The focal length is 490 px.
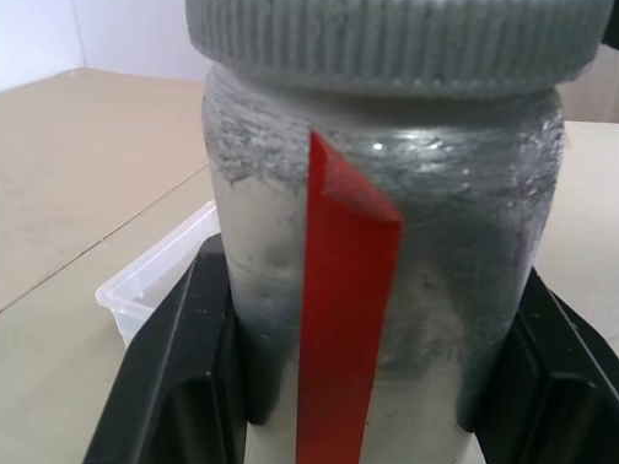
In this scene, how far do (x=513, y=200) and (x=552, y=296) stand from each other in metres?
0.02

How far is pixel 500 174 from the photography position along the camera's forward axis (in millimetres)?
55

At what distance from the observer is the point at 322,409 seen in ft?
0.21

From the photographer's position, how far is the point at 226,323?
6.5 cm

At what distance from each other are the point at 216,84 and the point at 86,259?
0.937 ft

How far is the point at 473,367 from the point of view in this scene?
65 mm

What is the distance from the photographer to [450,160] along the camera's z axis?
0.177 feet

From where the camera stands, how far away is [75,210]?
366 mm

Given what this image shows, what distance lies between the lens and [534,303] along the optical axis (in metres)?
0.07

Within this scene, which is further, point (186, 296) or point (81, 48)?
point (81, 48)

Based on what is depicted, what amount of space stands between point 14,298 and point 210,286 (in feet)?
0.85

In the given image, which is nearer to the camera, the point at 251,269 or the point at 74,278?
the point at 251,269

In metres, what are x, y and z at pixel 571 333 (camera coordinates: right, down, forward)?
(0.035, 0.014, 0.066)

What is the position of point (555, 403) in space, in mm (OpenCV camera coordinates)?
(31, 22, 63)

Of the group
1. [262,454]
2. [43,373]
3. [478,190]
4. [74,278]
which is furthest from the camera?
[74,278]

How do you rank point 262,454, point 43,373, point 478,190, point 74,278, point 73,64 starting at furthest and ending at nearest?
point 73,64, point 74,278, point 43,373, point 262,454, point 478,190

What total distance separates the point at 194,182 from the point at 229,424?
14.44 inches

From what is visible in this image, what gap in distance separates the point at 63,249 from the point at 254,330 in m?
0.30

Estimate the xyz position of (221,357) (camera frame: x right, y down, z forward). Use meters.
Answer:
(-0.011, 0.016, 0.061)

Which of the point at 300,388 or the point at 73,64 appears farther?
the point at 73,64

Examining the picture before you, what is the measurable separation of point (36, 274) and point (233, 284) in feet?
0.91

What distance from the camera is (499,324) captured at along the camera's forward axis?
0.06 metres

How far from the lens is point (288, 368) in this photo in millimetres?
65
